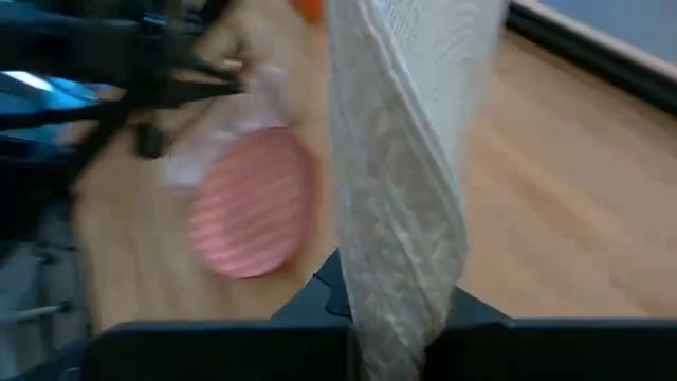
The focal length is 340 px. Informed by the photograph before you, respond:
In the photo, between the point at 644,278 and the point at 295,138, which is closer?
the point at 644,278

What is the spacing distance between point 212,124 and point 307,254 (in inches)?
12.05

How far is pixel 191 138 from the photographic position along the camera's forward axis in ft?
1.97

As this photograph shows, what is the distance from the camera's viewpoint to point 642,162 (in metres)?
0.31

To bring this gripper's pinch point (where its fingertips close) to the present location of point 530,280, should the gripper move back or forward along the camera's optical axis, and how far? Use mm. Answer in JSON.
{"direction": "forward", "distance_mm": 206}

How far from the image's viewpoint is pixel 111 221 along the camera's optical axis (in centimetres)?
63.2

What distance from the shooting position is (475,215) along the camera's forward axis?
0.35m

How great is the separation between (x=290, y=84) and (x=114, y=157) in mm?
423

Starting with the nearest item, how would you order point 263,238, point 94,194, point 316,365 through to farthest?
point 316,365 < point 263,238 < point 94,194

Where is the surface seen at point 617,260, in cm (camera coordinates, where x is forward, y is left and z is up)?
(29.3, -24.0, -5.9)

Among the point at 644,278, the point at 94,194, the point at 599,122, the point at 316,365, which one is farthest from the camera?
the point at 94,194

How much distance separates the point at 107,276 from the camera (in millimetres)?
590

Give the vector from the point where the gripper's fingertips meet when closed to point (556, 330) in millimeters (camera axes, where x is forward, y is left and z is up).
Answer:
(-74, -12, 4)

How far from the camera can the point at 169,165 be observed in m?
0.60

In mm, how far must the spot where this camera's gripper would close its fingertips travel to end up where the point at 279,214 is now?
367

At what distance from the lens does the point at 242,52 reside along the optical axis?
2.005 ft

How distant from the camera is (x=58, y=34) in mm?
290

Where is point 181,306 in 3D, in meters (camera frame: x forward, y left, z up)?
(0.493, 0.227, -0.165)

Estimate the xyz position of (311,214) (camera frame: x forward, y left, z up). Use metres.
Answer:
(0.439, 0.035, -0.028)

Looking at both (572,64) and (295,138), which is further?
(295,138)

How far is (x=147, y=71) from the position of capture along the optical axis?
0.32 m

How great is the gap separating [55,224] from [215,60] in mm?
487

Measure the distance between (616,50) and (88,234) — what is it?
0.85m

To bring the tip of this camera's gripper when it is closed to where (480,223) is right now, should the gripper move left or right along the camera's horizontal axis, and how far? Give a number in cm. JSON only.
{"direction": "right", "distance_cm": 13.4}

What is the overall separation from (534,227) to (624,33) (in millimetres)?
217

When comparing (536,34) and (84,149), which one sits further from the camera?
(84,149)

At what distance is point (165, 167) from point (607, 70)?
64.2 cm
